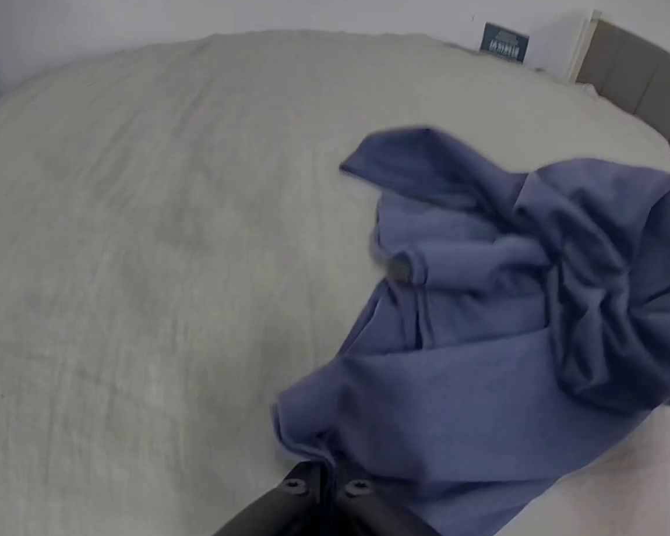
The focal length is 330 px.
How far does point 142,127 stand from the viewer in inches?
11.80

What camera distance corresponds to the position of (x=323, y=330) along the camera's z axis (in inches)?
6.50

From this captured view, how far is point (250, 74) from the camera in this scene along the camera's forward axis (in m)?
0.414

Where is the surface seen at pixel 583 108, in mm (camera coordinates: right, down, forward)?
(561, -392, 571)

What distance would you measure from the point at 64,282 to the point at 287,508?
19.9 cm

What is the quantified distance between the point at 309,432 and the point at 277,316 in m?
0.064

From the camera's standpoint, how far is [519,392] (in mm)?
147

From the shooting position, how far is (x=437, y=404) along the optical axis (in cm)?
13.7

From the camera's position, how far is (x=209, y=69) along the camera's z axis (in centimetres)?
43.9

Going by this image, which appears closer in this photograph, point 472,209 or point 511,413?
point 511,413

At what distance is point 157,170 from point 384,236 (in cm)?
19.4

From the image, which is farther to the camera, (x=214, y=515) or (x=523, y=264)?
(x=523, y=264)

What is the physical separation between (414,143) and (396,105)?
0.491ft

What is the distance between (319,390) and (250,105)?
0.320m

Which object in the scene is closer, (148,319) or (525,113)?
(148,319)

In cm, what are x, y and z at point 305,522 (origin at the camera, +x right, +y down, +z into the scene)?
(-0.8, 6.5, 6.8)

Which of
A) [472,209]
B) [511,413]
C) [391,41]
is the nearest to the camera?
[511,413]

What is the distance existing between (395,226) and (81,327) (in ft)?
0.659

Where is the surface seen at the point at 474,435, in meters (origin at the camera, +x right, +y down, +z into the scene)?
(0.066, 0.076, 0.132)

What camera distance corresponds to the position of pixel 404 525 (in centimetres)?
6.1

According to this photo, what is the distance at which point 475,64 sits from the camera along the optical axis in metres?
0.638

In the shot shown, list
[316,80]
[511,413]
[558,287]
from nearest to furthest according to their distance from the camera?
1. [511,413]
2. [558,287]
3. [316,80]

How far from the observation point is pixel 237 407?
5.29 inches
